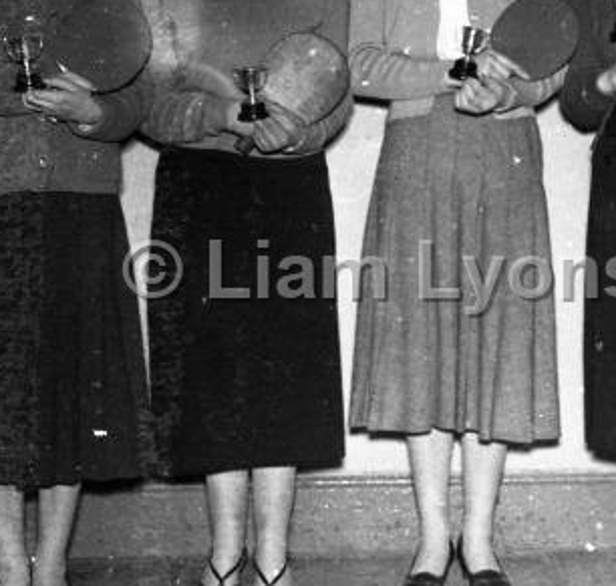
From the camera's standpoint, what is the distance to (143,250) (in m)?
4.27

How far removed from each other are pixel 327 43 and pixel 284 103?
0.21m

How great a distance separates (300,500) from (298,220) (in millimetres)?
1155

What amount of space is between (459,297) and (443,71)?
66 cm

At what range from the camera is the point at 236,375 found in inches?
140

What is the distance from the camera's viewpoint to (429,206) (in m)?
3.55

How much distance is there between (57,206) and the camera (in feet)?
11.4

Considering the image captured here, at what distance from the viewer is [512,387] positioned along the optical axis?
3.50m

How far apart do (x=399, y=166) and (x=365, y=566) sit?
1.39 m

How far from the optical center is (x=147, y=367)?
402 cm

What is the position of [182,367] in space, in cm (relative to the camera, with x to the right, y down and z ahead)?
(-36, 22, 358)

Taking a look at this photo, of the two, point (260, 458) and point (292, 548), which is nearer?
point (260, 458)

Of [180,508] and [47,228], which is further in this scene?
[180,508]

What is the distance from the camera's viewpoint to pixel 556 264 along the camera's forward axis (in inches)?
169

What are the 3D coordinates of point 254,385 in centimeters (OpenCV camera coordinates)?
(-15, 27, 355)

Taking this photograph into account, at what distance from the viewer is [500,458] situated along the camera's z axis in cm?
367

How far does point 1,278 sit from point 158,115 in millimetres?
642

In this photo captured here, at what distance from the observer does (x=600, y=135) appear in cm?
356

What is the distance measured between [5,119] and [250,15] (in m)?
0.76

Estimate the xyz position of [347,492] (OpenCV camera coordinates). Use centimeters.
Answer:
(14, 69, 424)
